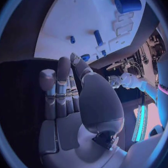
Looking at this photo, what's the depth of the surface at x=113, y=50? 28 centimeters
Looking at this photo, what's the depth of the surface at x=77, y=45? 17 centimeters
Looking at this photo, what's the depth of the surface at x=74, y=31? 11 centimeters
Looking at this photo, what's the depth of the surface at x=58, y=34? 10 centimeters
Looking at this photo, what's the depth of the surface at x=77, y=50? 20 centimeters
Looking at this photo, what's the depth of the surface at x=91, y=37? 15 centimeters
